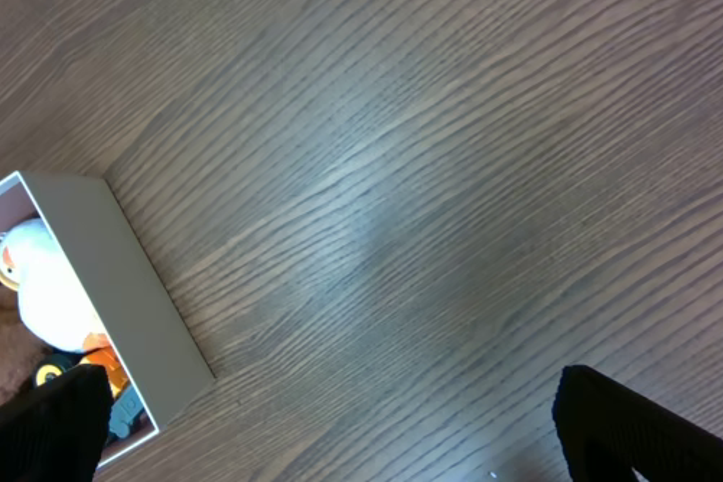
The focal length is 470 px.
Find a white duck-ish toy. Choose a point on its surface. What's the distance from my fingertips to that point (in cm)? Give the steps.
Where the fingertips would meet: at (323, 392), depth ≈ 9.5 cm
White duck-ish toy: at (32, 267), depth ≈ 32.4 cm
Ahead = object depth - fingertip depth = 32.4 - 9.5 = 22.9 cm
Right of the fingertips ≈ -20.4 cm
Down from the fingertips ≈ -0.2 cm
Straight-line distance = sqrt(ahead^2 + right^2 + down^2) = sqrt(22.9^2 + (-20.4)^2 + (-0.2)^2) = 30.7 cm
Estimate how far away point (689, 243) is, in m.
0.317
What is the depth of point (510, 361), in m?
0.338
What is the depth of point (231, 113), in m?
0.369
